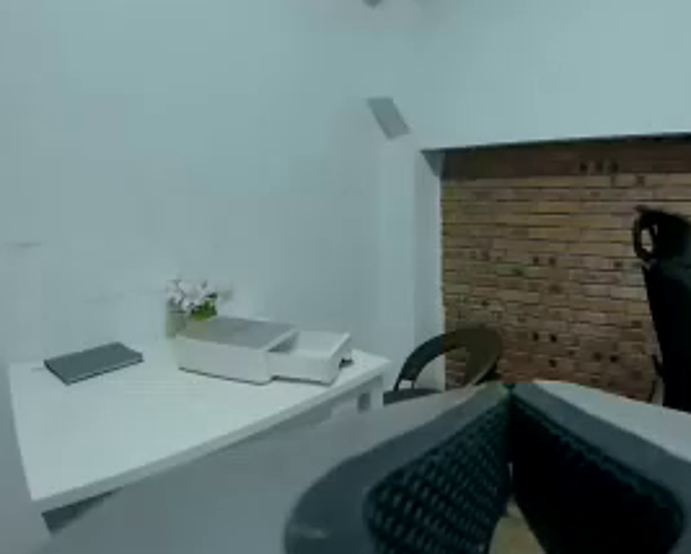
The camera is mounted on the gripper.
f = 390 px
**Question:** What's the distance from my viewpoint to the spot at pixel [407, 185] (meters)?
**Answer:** 1.79

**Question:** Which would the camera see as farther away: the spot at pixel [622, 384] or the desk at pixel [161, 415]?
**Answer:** spot at pixel [622, 384]

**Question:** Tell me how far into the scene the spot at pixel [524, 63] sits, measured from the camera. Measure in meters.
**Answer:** 1.33

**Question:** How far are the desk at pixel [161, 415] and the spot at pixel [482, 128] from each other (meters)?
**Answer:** 1.48

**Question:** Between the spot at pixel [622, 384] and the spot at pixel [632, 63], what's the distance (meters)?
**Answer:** 1.36

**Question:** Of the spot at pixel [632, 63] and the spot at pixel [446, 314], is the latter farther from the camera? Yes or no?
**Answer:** Yes.

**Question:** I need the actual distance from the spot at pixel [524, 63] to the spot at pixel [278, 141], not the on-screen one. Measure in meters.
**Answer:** 1.04

